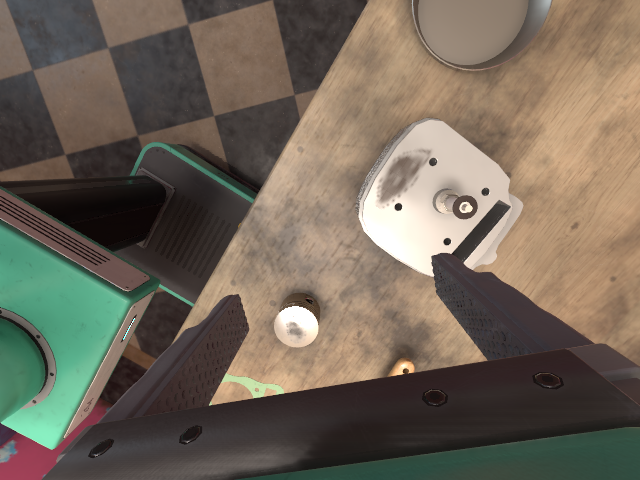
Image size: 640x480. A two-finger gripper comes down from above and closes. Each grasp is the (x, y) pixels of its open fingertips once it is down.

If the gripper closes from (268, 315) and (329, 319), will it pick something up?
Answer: Yes

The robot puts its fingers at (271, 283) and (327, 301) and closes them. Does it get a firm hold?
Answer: No

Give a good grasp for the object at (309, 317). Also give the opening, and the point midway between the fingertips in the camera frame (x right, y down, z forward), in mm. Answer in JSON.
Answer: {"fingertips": [[270, 309], [327, 323]], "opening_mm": 77, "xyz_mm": [-28, 101, 419]}

